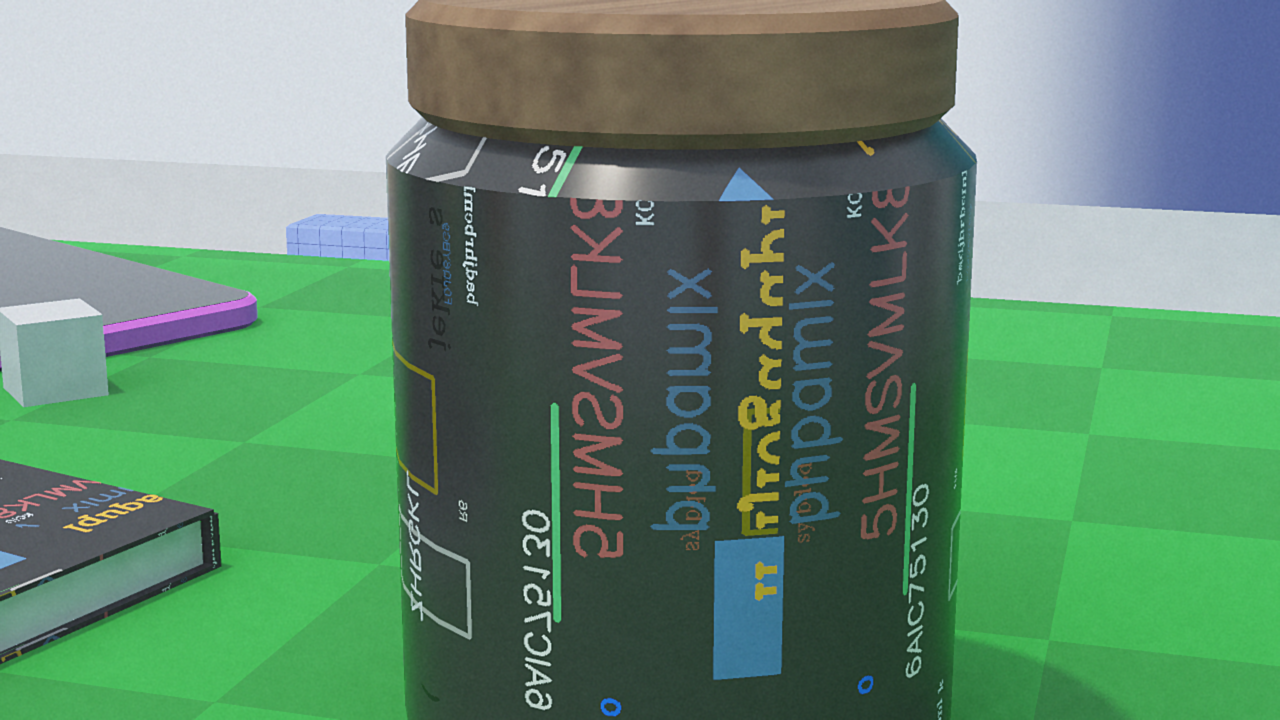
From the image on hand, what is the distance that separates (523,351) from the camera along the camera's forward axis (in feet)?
0.691

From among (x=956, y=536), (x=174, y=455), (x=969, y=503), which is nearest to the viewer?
(x=956, y=536)

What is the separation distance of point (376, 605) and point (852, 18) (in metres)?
0.144

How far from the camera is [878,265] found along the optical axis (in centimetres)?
21.0

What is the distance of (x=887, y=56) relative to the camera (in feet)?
0.684

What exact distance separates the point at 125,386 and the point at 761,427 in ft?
0.871

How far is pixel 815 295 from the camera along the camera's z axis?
0.678 feet

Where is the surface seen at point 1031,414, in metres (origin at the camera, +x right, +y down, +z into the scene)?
(0.089, 0.012, 0.413)

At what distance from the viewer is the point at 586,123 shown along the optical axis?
0.669 ft

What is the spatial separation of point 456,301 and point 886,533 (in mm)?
59

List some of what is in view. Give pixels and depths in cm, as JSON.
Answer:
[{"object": "cube", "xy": [53, 352], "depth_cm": 41.9}]

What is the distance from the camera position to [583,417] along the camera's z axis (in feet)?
0.687

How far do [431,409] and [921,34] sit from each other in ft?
0.244

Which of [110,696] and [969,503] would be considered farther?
[969,503]

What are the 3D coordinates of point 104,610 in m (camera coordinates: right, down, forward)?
(-0.088, 0.041, 0.299)

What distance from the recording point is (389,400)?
0.424 m

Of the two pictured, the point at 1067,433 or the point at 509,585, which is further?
the point at 1067,433

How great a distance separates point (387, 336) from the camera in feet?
1.586
